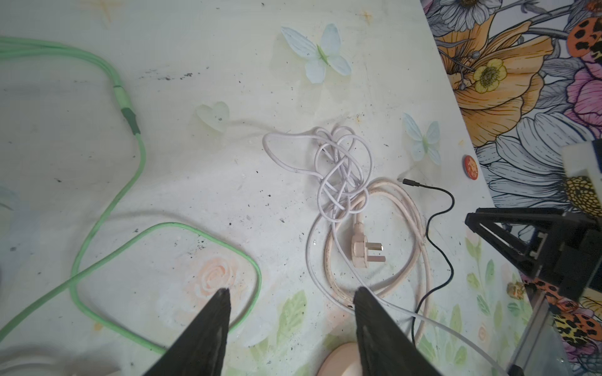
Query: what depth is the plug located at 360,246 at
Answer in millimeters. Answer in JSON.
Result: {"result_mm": 251}
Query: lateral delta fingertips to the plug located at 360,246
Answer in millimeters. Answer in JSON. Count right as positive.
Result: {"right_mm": 82}
